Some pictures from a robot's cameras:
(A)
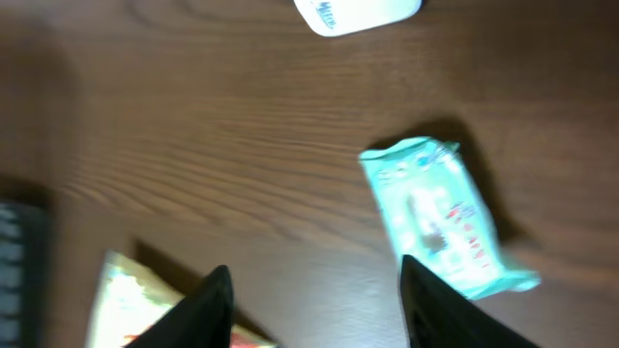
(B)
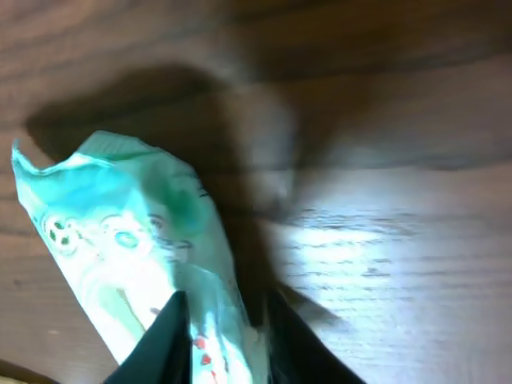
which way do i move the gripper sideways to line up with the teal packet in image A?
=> Right
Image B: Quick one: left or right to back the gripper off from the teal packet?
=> Right
